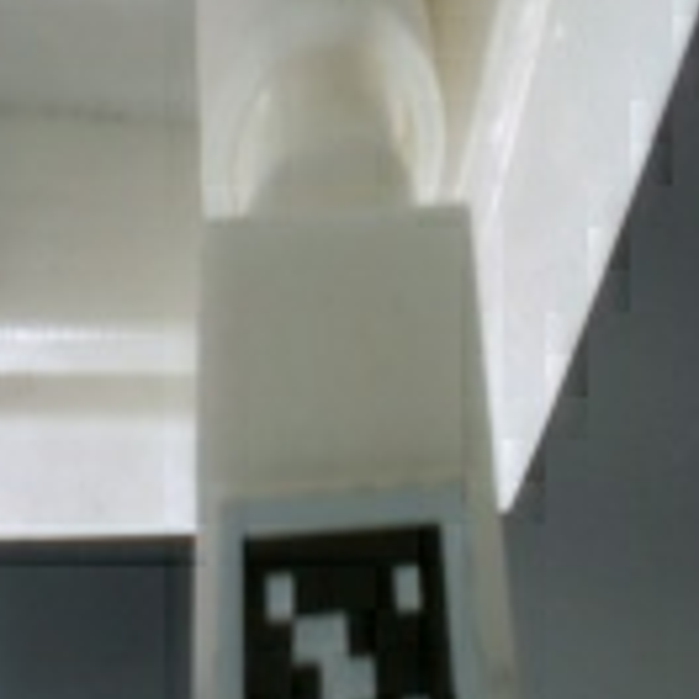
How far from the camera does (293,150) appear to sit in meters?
0.09

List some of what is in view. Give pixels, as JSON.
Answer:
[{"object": "leg", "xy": [341, 389]}]

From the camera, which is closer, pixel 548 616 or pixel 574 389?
pixel 574 389

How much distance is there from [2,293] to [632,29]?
91 mm

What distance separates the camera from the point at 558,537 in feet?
0.73

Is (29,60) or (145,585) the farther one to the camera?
(145,585)

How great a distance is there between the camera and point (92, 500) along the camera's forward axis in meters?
0.14

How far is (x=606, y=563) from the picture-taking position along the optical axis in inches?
9.14

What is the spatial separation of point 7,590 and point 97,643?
0.086 feet

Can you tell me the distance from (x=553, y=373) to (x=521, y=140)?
0.03 m

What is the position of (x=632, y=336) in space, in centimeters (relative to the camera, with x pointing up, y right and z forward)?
(0.2, 6.2, 18.9)

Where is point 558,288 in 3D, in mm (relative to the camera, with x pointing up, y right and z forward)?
(5, 33, 135)

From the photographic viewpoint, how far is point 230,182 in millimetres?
104

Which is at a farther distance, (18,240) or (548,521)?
(548,521)

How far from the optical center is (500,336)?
13.9 cm

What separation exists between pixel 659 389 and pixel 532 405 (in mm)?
64

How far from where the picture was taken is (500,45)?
0.11 m

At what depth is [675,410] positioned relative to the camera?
203 millimetres
